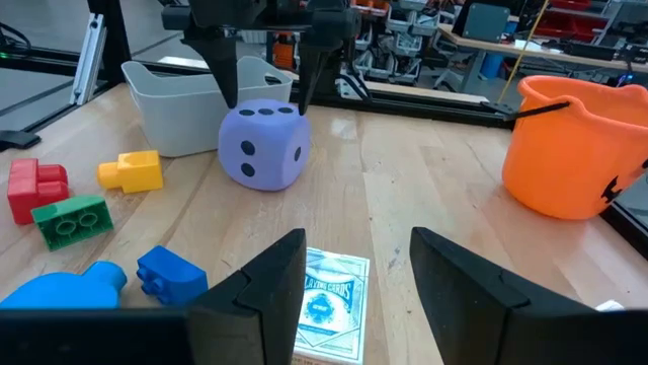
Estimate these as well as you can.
Operator: How far is the white picture card at pixel column 331, row 305 laterally from where the fingertips are? Use millimeters.
Robot: 6 mm left
Operator: Check the wrist cam and decide if the hand goes up or down to aim at the white picture card at pixel column 331, row 305.
a. up
b. down
Robot: b. down
Operator: Along the approach axis only, how far from the fingertips to the white picture card at pixel column 331, row 305?
a. 94 mm
b. 165 mm
c. 30 mm
d. 54 mm
Robot: a. 94 mm
